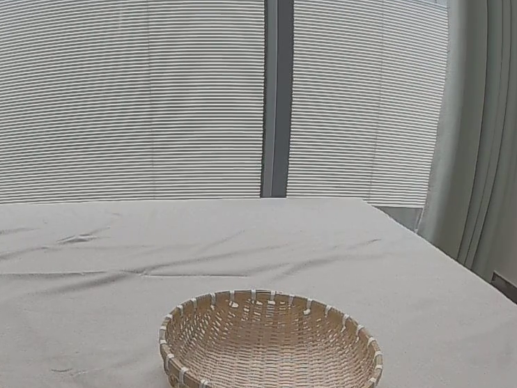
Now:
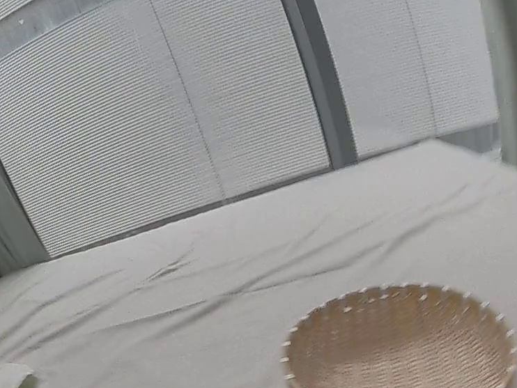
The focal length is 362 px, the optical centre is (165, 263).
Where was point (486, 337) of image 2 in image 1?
[356, 357]
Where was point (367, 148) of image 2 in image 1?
[298, 191]
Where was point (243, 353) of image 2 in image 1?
[126, 325]
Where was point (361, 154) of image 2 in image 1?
[291, 194]
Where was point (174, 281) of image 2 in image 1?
[80, 251]
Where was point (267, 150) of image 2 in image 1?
[206, 165]
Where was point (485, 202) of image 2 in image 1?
[387, 259]
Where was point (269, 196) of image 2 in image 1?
[194, 205]
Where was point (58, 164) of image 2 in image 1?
[4, 115]
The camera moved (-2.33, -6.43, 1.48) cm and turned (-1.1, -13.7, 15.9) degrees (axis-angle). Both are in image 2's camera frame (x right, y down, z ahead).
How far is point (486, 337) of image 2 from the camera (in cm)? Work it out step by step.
Same point in image 1: (356, 357)
Lens distortion: too large to triangulate
Depth by eye: about 34.6 cm
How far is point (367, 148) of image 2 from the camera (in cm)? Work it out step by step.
Same point in image 1: (298, 191)
Lens distortion: too large to triangulate
Depth by eye: about 122.8 cm
